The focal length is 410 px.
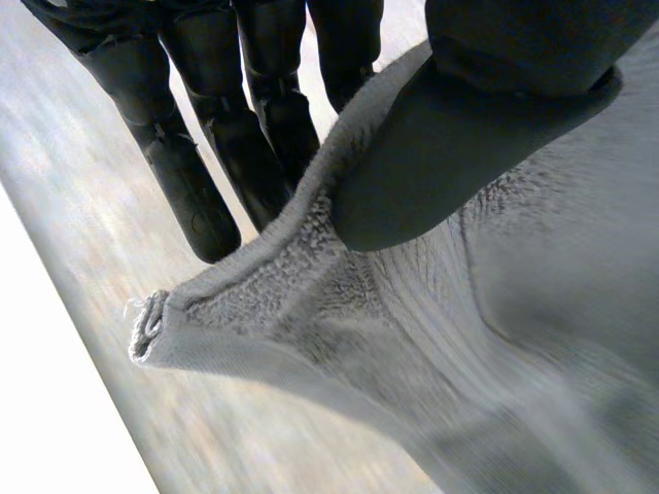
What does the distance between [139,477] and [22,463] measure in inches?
5.84

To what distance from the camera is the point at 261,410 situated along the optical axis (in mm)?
551

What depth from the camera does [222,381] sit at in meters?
0.563

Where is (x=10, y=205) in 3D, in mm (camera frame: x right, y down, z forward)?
(-512, -73, 642)

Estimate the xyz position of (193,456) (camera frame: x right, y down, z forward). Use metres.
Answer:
(-0.186, 0.280, 0.544)

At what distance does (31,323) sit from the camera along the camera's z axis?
0.582 metres

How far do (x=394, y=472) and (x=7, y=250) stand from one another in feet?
2.131

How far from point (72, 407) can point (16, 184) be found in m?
0.370

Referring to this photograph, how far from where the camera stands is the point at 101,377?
57.8 centimetres

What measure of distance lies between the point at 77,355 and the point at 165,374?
0.137 metres

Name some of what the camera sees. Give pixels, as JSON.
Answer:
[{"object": "towel", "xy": [442, 341]}]

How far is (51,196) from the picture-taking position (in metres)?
0.642

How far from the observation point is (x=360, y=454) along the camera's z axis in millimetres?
531

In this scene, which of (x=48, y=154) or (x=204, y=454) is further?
(x=48, y=154)

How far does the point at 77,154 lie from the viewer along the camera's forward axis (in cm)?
65.4

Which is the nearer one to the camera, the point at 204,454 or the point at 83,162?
the point at 204,454

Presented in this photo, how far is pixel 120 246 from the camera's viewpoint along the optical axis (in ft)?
2.019
